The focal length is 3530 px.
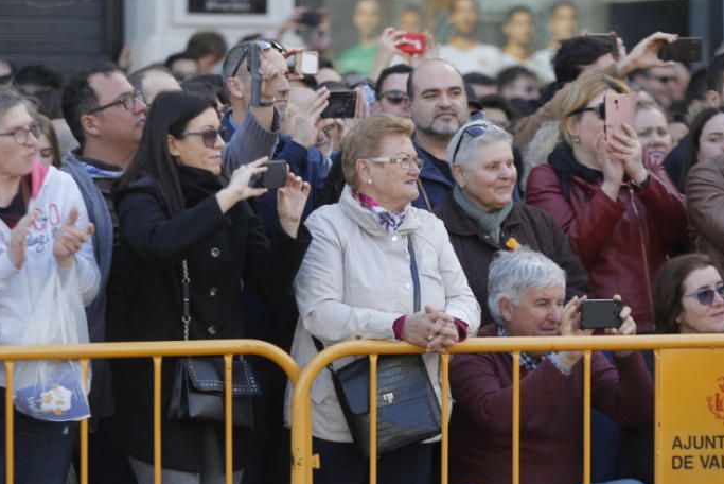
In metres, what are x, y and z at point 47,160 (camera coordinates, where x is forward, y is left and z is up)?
(14.92, 1.33, 0.34)

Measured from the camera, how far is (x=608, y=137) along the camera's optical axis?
48.7 feet

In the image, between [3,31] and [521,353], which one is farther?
[3,31]

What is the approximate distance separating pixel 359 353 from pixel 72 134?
11.2 feet

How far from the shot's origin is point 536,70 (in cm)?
2706

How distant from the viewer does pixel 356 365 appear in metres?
13.0

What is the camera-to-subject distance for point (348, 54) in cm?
2671

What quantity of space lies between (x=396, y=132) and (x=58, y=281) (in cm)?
164

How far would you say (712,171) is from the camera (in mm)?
15201

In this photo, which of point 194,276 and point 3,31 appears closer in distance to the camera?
point 194,276

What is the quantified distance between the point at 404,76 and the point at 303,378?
515cm

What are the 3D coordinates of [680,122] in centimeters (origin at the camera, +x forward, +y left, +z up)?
(1987, -179, 67)

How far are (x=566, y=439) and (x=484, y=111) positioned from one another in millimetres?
5677

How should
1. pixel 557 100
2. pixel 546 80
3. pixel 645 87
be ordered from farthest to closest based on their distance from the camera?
pixel 546 80 > pixel 645 87 > pixel 557 100

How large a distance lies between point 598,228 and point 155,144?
8.47 feet

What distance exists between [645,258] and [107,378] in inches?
115

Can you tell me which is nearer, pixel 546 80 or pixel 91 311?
pixel 91 311

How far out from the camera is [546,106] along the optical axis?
16444mm

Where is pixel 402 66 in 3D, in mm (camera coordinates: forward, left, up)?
(17710, -202, 880)

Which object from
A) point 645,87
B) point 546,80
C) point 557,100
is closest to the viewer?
point 557,100

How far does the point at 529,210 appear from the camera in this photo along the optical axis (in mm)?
14831

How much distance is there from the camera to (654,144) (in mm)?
17601

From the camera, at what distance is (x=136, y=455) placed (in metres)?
13.0
